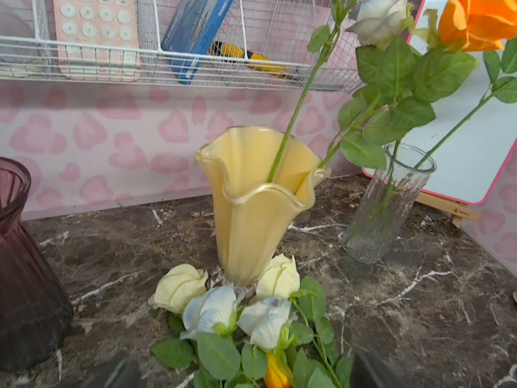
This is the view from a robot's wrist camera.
Question: If fog creeps into the image from the top edge, which of the cream-yellow vase or the orange rose at column 488, row 10 is swallowed first?
Answer: The orange rose

Question: To guard the cream-yellow vase against a sideways collision with the orange rose at column 488, row 10, on which side of the cream-yellow vase should a bumper go, left or right?
Answer: Right

Question: If the robot must leave behind whichever item appears nearer the bottom of the photo, which of the cream-yellow vase or the orange rose at column 488, row 10 does it take?
Answer: The orange rose

Question: Imagine arms parked at each side of the frame. Which arm, left or right, would need to stretch less to reach the orange rose at column 488, row 10?
Answer: Right

